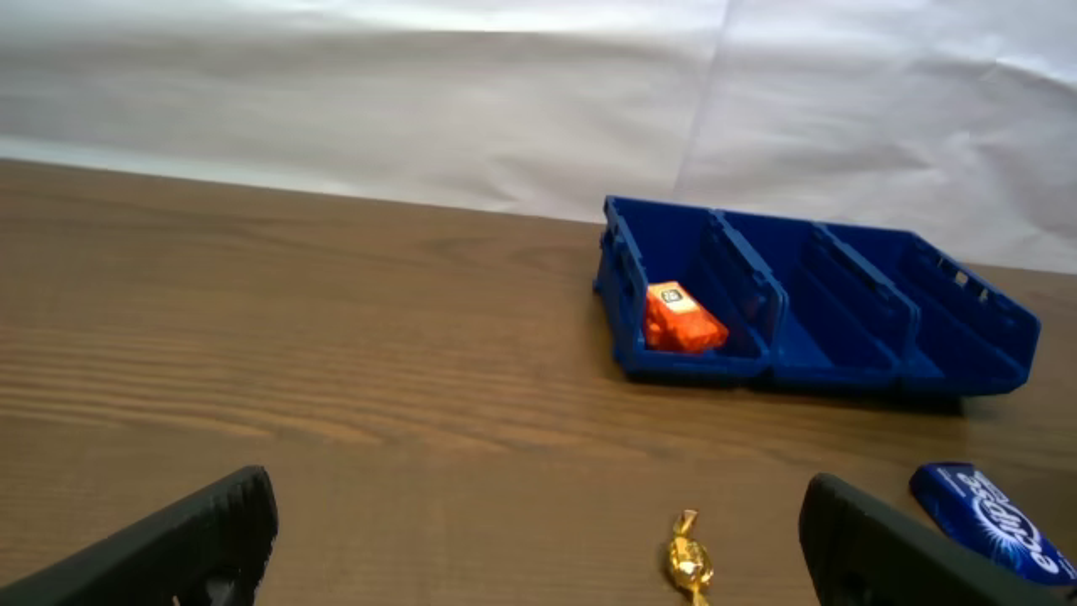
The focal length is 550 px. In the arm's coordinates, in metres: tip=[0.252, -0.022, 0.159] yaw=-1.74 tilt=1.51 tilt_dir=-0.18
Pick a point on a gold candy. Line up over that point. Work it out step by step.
Gold candy: at (689, 556)
Going straight down, the gripper lands: below the image
Offset right in the image ~ 0.097 m
Offset up in the image ~ 0.108 m
Image right, in the arm's axes = (cos(yaw), sin(yaw)) = (cos(-1.74), sin(-1.74)) = (-0.168, -0.986)
Image up, in the arm's axes = (-sin(yaw), cos(yaw)) = (0.986, -0.168)
Move = offset right * image right + offset up * image up = 0.097 * (-0.168, -0.986) + 0.108 * (0.986, -0.168) = (0.090, -0.114) m
New position = tip + move = (0.252, -0.022) + (0.090, -0.114) = (0.342, -0.136) m
Distance to move = sqrt(0.090**2 + (-0.114)**2) = 0.145 m
Lined up before the move (within 0.02 m)? 0.145 >= 0.02, so no
